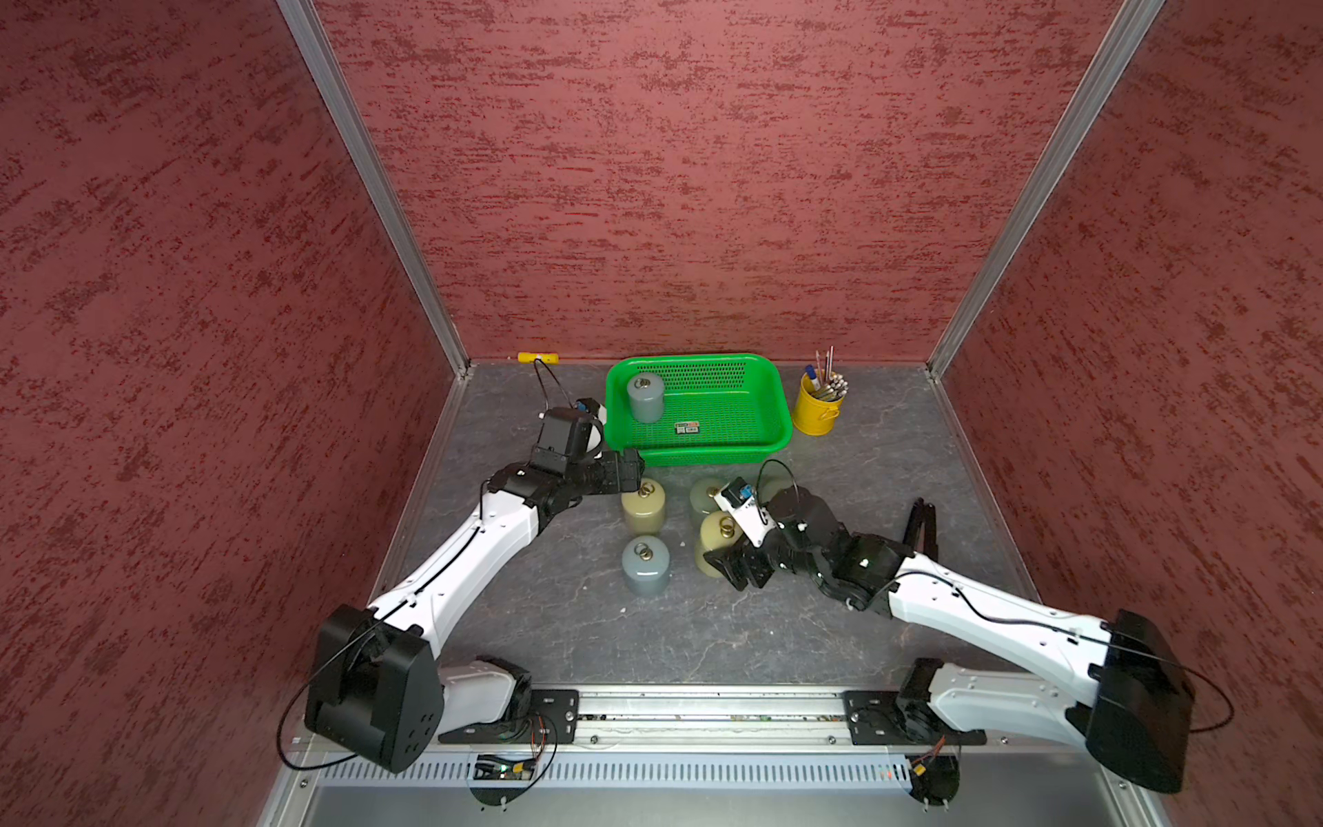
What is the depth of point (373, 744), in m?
0.409
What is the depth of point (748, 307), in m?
1.137
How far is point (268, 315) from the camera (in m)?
0.685
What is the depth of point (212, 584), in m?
0.604
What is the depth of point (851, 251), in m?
1.029
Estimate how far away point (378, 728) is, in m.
0.405
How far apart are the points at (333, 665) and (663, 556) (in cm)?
49.8
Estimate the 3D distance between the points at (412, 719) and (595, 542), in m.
0.527
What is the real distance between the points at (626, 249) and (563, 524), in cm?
56.6
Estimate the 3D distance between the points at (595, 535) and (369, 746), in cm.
54.9
